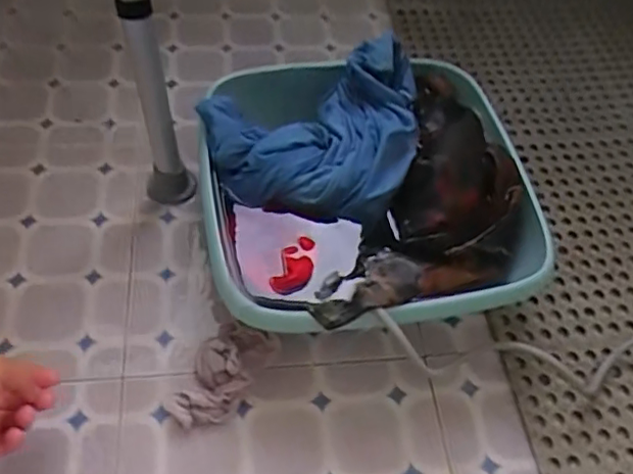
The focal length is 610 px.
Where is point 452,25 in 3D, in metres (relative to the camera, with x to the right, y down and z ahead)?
(0.189, -0.294, 0.847)

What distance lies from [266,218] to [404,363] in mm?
194

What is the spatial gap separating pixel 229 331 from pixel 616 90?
0.613m

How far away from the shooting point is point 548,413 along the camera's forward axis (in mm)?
579

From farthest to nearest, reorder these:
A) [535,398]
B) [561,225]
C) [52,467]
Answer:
[561,225] > [535,398] > [52,467]

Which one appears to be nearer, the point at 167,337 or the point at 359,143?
the point at 359,143

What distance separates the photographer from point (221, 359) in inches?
22.59

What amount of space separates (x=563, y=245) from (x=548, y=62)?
304mm

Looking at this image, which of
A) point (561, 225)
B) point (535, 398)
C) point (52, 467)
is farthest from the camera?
point (561, 225)

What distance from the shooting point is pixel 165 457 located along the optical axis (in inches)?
21.44

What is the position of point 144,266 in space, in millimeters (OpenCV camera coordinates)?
(-185, 31, 655)

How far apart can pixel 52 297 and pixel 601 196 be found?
2.083 ft

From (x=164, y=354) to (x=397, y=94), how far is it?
1.131 feet

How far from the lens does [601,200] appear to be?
0.723 metres

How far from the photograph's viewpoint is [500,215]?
55.3cm

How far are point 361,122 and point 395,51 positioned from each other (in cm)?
9.2

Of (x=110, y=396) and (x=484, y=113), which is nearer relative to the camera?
(x=110, y=396)

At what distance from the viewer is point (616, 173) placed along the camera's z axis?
74.4 cm

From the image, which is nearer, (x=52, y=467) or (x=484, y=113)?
(x=52, y=467)

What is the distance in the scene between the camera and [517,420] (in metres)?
0.575

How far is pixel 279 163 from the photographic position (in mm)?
533

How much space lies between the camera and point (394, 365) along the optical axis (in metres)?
0.595

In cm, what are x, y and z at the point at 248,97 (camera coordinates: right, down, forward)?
(-6.8, -13.9, 60.9)
